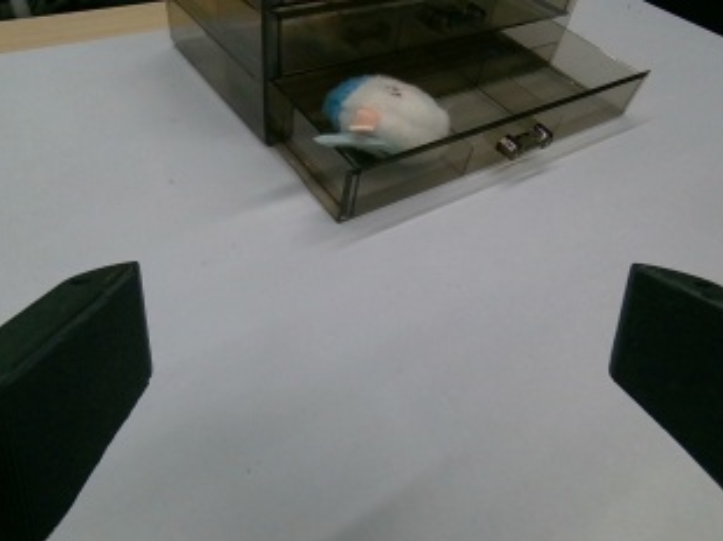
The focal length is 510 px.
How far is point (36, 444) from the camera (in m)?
0.06
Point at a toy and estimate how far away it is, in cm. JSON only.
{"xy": [385, 110], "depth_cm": 22.5}
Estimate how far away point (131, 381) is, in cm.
8.7
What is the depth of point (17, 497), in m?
0.06
